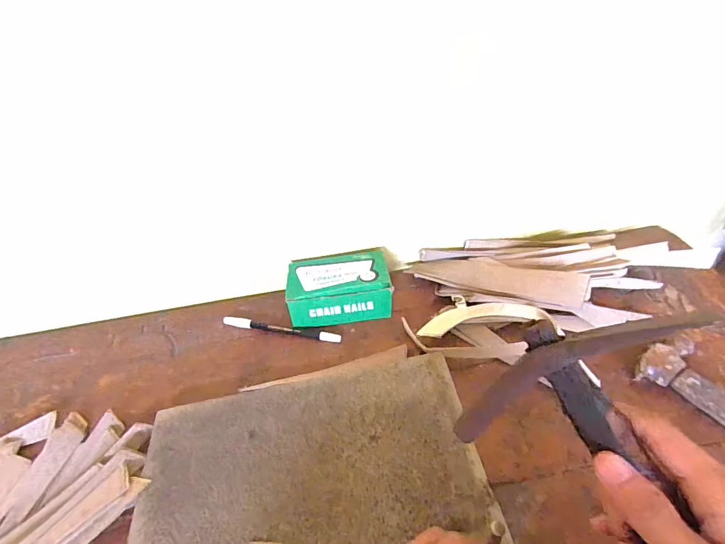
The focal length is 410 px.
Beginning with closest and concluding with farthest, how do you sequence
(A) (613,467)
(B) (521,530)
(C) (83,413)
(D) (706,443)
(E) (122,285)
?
1. (A) (613,467)
2. (B) (521,530)
3. (D) (706,443)
4. (C) (83,413)
5. (E) (122,285)

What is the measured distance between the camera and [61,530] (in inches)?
12.80

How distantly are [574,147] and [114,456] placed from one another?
74.5cm

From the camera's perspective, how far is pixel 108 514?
0.339m

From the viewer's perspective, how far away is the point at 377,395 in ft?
1.307

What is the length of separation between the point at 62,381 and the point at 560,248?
608mm

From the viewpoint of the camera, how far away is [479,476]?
0.337 metres

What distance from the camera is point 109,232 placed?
130.4 centimetres

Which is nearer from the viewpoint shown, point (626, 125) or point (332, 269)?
point (332, 269)

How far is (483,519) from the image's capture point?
0.313 meters

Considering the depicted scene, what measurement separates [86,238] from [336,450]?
116.4 cm

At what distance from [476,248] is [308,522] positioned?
370 mm

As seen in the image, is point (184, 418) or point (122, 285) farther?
point (122, 285)

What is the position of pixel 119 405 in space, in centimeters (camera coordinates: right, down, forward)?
(-26.0, 14.3, 43.4)

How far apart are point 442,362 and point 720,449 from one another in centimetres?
24.6

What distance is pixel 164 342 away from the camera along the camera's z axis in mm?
496

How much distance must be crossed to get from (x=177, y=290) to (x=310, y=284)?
1.060 meters

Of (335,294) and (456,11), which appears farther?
(456,11)

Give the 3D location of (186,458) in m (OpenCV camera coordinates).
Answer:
(-0.160, 0.170, 0.369)

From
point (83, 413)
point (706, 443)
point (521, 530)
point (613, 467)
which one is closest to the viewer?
point (613, 467)

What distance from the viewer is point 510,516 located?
0.330m

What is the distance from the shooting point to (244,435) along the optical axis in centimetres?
38.1

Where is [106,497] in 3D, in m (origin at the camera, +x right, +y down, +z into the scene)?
(-0.218, 0.192, 0.345)
